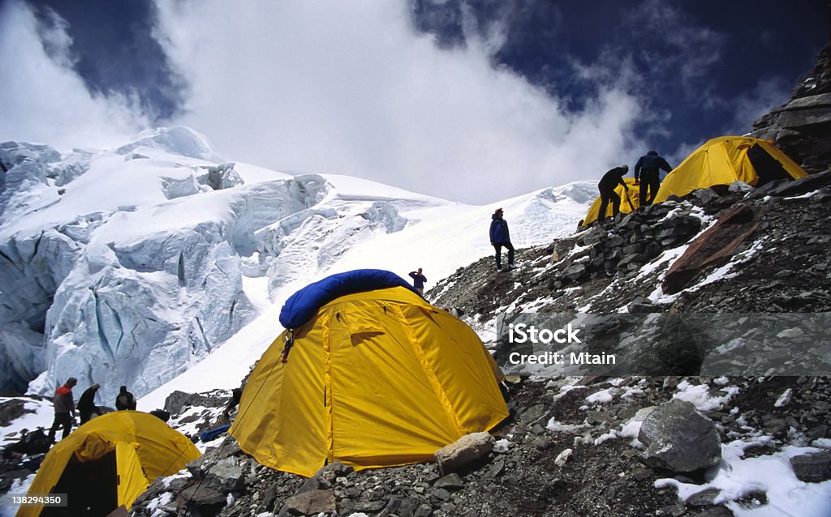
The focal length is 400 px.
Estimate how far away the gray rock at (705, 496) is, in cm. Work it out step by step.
Opposite edges: (685, 501), (720, 492)
True size ≈ 21.2 cm
Size in the image = √((720 - 685)² + (501 - 492)²) = 36 px
Distance from the camera = focal length × true size / size in the image = 400 × 21.2 / 36 = 235.6 cm
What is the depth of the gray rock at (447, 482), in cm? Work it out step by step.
Opposite edges: (434, 486), (460, 477)
True size ≈ 22.0 cm
Size in the image = √((460 - 434)² + (486 - 477)²) = 28 px
Distance from the camera = focal length × true size / size in the image = 400 × 22.0 / 28 = 314.3 cm
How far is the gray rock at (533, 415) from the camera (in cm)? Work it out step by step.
Opposite edges: (519, 420), (544, 408)
True size ≈ 28.5 cm
Size in the image = √((544 - 519)² + (420 - 408)²) = 28 px
Distance from the camera = focal length × true size / size in the image = 400 × 28.5 / 28 = 407.1 cm
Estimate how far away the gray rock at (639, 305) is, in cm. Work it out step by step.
Opposite edges: (626, 307), (656, 305)
True size ≈ 36.0 cm
Size in the image = √((656 - 626)² + (307 - 305)²) = 30 px
Distance from the camera = focal length × true size / size in the image = 400 × 36.0 / 30 = 480.0 cm
